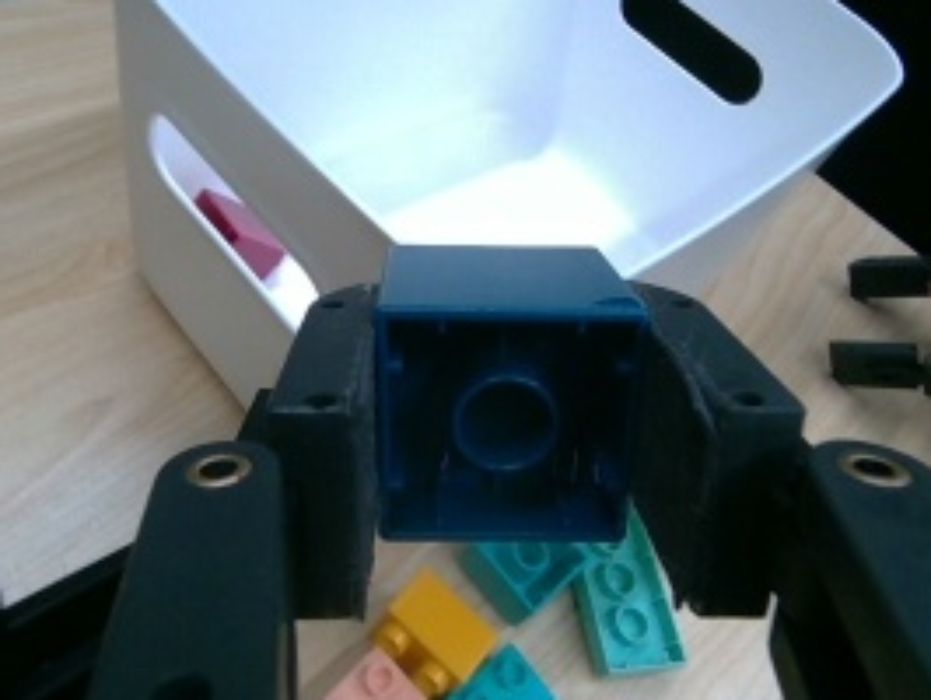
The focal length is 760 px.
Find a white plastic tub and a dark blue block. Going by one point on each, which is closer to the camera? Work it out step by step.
White plastic tub: at (393, 78), depth ≈ 36.8 cm
Dark blue block: at (554, 365), depth ≈ 9.5 cm
Compare the depths: 9.5 < 36.8
Closer: dark blue block
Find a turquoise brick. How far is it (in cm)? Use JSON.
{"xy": [523, 572], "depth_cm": 26.0}
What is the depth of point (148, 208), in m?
0.26
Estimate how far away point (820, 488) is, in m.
0.07
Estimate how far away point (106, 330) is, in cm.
29.3
